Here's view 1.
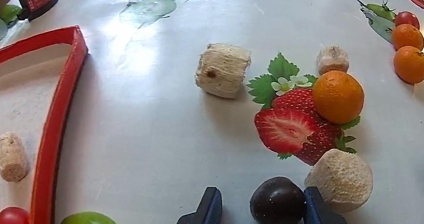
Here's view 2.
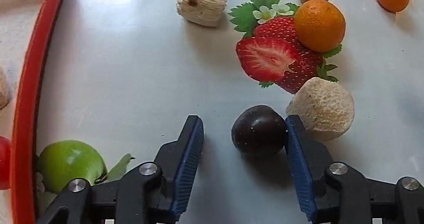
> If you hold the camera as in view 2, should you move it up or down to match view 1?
up
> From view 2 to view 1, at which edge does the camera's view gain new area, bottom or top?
top
